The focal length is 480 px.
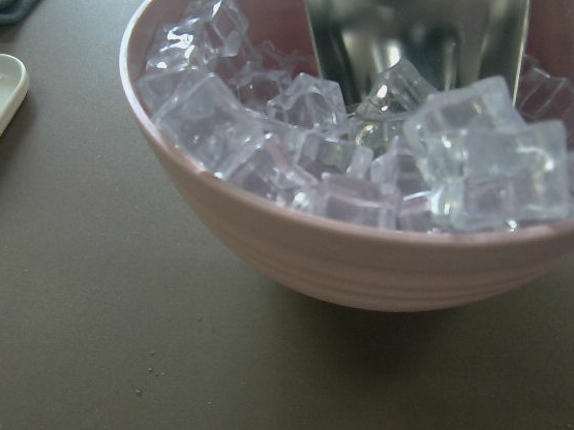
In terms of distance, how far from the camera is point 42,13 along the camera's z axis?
386 millimetres

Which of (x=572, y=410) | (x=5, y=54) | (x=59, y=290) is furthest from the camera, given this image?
(x=5, y=54)

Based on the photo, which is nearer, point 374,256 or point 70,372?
point 374,256

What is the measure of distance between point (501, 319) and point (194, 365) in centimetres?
14.0

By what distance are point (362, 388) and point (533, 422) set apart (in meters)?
0.069

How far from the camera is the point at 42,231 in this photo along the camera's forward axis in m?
0.267

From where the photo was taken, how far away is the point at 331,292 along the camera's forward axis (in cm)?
15.5

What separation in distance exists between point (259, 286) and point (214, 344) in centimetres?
3.5

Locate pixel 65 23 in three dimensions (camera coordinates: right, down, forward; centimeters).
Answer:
(-17.4, -15.1, 37.6)

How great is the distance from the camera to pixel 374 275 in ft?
0.437

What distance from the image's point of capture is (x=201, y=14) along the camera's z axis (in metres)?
0.208

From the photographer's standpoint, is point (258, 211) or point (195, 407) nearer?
point (258, 211)

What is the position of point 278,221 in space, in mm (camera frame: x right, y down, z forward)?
(-2, 2, 126)

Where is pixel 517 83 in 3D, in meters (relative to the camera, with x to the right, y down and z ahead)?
(0.099, -0.057, 0.207)

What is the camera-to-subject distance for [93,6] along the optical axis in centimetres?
38.5

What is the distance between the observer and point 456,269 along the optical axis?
0.126 m

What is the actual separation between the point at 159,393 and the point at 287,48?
175 mm

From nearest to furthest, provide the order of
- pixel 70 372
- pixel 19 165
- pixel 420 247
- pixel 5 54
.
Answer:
pixel 420 247 → pixel 70 372 → pixel 19 165 → pixel 5 54

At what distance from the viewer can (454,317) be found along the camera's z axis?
0.221 meters

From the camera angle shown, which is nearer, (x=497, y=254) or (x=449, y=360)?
(x=497, y=254)

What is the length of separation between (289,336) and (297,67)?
0.432 feet

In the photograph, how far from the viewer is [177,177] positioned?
0.146m

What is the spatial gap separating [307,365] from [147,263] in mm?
99
